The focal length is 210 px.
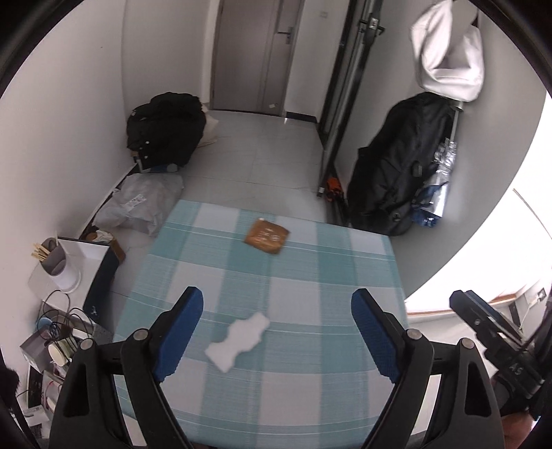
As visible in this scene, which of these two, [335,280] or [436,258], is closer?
[335,280]

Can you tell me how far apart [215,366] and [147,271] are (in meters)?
0.175

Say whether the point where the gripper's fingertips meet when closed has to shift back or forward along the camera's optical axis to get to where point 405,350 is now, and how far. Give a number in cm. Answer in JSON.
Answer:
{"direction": "back", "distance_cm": 6.9}

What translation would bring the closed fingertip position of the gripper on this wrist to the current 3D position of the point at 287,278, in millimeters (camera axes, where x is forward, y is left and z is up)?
(192, -19, -31)

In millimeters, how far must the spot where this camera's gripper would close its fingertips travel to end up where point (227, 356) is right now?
148

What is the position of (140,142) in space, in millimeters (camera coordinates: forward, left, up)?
(767, 618, 428)

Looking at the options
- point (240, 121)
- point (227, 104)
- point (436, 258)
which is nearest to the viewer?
point (436, 258)

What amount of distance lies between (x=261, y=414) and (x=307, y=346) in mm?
111

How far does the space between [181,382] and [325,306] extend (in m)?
0.229

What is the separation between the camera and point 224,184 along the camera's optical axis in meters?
1.147

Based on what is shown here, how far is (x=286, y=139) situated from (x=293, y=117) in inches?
27.43

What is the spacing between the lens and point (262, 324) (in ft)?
0.821

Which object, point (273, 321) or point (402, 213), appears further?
point (402, 213)

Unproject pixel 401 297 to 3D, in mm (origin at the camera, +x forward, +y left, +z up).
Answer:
(319, -225, -110)

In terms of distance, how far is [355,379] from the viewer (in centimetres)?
22.7

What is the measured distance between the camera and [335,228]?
0.406 m

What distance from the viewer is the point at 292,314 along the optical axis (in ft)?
0.936

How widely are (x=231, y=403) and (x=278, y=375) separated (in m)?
0.070

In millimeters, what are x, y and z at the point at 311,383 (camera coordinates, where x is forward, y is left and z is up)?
(222, -46, -190)

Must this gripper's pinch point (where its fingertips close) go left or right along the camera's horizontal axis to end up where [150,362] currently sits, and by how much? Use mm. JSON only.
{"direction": "left", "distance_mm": 44}

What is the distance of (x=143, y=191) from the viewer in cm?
82.8

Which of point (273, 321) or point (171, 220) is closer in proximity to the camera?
point (273, 321)

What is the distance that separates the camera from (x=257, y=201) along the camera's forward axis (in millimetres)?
1090

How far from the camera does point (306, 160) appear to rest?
1482mm

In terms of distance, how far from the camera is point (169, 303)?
0.262 m

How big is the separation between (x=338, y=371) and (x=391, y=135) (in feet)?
1.792

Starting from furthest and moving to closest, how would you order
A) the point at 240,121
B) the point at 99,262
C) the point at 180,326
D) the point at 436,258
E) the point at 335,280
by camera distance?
the point at 240,121 > the point at 99,262 > the point at 436,258 > the point at 335,280 > the point at 180,326
